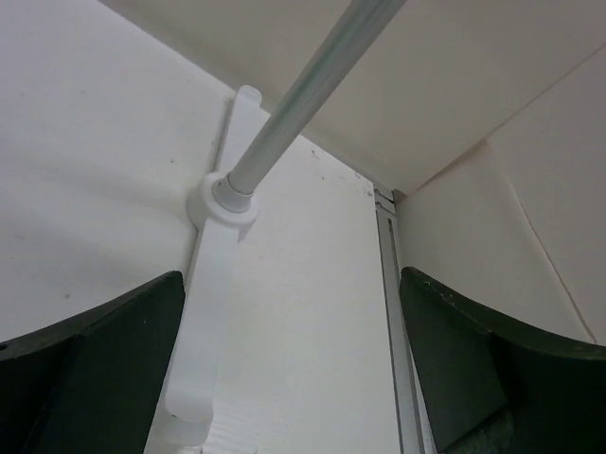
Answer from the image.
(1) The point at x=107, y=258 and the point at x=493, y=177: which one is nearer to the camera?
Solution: the point at x=107, y=258
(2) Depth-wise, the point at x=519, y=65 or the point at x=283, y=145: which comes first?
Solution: the point at x=283, y=145
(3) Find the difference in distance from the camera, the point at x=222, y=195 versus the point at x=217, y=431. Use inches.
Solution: 2.7 inches
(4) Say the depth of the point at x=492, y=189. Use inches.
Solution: 19.2 inches
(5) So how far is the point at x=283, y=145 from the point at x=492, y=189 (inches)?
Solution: 13.5 inches
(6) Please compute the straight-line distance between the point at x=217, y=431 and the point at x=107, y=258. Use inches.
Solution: 5.4 inches
